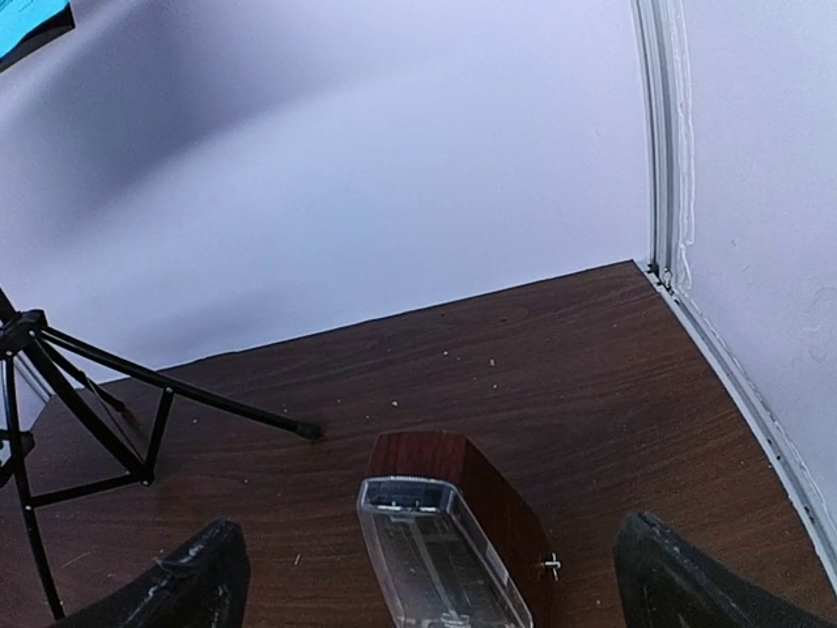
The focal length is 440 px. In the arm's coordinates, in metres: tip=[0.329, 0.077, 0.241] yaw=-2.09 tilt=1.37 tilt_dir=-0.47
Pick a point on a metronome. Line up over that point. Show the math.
Metronome: at (451, 523)
Where the gripper would land: below the image
Offset right in the image ≈ -0.006 m
Offset up in the image ≈ 0.032 m
Image right, in the arm's axes = (cos(yaw), sin(yaw)) = (cos(-2.09), sin(-2.09)) = (-0.496, -0.868)
Image up, in the arm's axes = (-sin(yaw), cos(yaw)) = (0.868, -0.496)
Move = offset right × image right + offset up × image up = -0.006 × (-0.496, -0.868) + 0.032 × (0.868, -0.496) = (0.031, -0.011) m
New position = tip + move = (0.329, 0.077) + (0.031, -0.011) = (0.360, 0.066) m
Distance to move = √(0.031² + (-0.011)²) = 0.033 m
Lined up already (within 0.02 m)? 0.033 ≥ 0.02, so no
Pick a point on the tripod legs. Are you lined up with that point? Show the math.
Tripod legs: at (75, 403)
Where the gripper would land: below the image
Offset right in the image ≈ -0.390 m
Offset up in the image ≈ 0.189 m
Image right, in the arm's axes = (cos(yaw), sin(yaw)) = (cos(-2.09), sin(-2.09)) = (-0.496, -0.868)
Image up, in the arm's axes = (-sin(yaw), cos(yaw)) = (0.868, -0.496)
Move = offset right × image right + offset up × image up = -0.390 × (-0.496, -0.868) + 0.189 × (0.868, -0.496) = (0.357, 0.245) m
New position = tip + move = (0.329, 0.077) + (0.357, 0.245) = (0.686, 0.322) m
Distance to move = √(0.357² + 0.245²) = 0.433 m
Lined up (within 0.02 m)? 0.433 ≥ 0.02, so no
